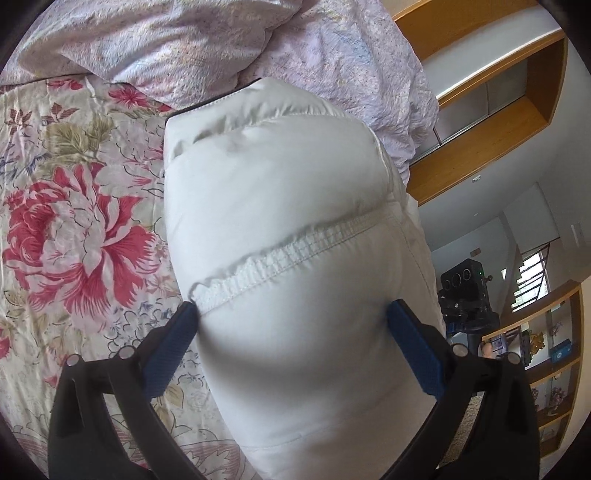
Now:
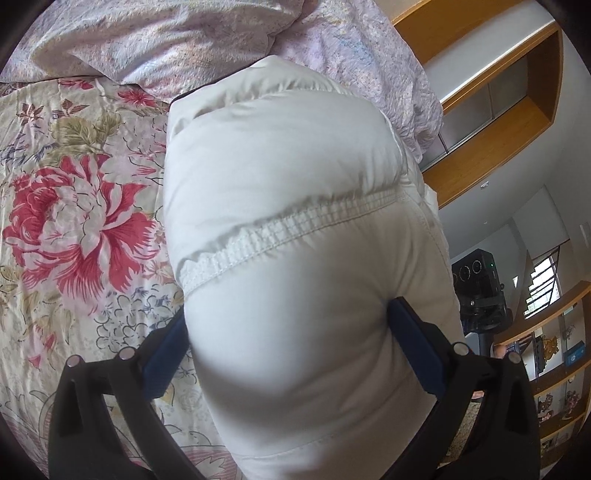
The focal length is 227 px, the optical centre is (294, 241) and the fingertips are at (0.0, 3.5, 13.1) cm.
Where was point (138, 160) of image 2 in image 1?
[133, 169]
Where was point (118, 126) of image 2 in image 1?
[111, 131]
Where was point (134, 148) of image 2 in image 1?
[128, 155]
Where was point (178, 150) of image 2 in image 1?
[179, 175]
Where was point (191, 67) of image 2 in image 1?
[184, 65]
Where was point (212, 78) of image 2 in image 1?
[206, 77]
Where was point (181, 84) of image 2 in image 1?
[174, 83]
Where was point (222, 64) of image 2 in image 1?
[217, 62]
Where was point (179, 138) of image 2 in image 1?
[179, 162]
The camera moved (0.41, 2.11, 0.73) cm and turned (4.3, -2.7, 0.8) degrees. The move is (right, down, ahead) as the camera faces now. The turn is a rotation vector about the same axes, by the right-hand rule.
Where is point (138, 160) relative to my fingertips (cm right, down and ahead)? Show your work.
Match in image 1: (133, 169)
Lens distortion: too large to triangulate
Depth ≈ 14.5 cm
Right of the camera ≈ -12.8 cm
Down from the camera ≈ -6.6 cm
Offset = (right, down, depth) − fingertips = (-12.8, -6.6, 14.5) − (0.0, 3.5, 13.1) = (-12.8, -10.1, 1.4) cm
Between the fingers? no
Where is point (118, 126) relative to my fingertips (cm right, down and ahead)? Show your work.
Match in image 1: (111, 131)
Lens distortion: too large to triangulate
Depth ≈ 14.2 cm
Right of the camera ≈ -16.3 cm
Down from the camera ≈ -10.6 cm
Offset = (right, down, depth) − fingertips = (-16.3, -10.6, 14.2) − (0.0, 3.5, 13.1) = (-16.3, -14.1, 1.1) cm
Between the fingers? no
